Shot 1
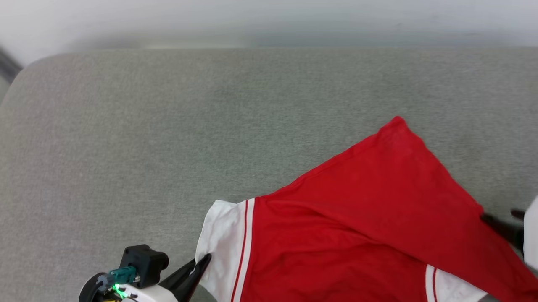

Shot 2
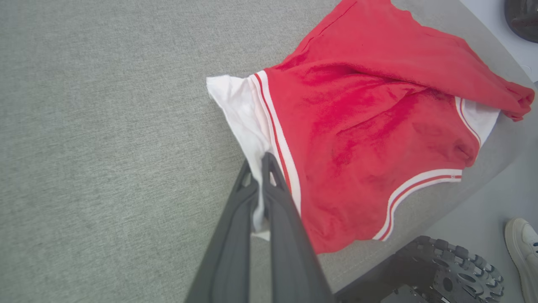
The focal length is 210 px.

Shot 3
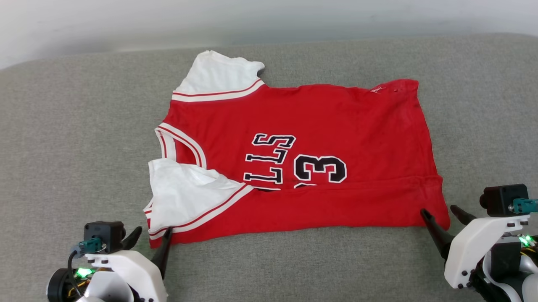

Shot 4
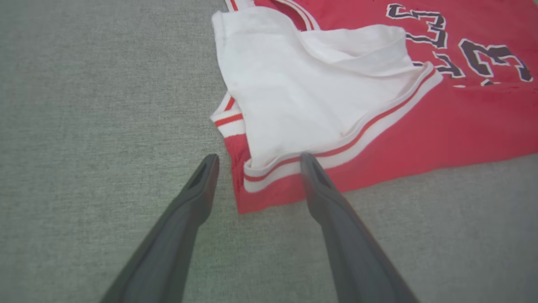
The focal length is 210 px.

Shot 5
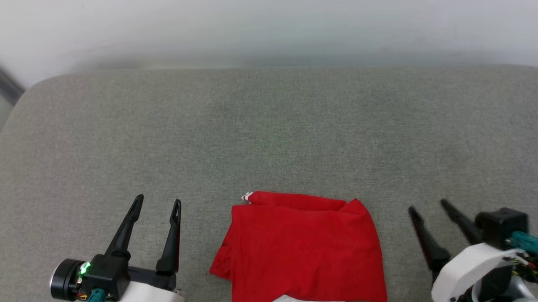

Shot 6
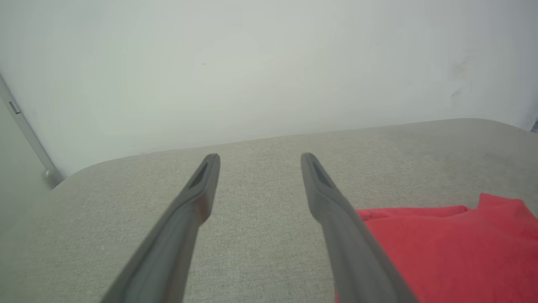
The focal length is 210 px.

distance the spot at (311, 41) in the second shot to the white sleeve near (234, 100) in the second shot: 15 centimetres
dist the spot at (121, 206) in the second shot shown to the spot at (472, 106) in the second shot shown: 43 centimetres
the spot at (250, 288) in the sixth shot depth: 19 centimetres
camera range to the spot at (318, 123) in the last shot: 69 centimetres
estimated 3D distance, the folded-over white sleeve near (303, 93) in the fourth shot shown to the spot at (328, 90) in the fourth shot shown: 2 centimetres
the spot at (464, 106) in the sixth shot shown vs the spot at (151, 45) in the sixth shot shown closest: the spot at (151, 45) in the sixth shot shown
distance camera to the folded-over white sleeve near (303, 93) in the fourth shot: 14 centimetres
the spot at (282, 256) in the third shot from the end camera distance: 12 centimetres
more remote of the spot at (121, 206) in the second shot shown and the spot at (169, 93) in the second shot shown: the spot at (169, 93) in the second shot shown
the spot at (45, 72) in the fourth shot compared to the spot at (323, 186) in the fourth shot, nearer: the spot at (323, 186) in the fourth shot
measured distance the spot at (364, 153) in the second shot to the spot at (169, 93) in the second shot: 19 centimetres
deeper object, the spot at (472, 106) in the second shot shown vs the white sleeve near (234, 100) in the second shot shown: the spot at (472, 106) in the second shot shown
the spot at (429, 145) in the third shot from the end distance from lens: 14 centimetres
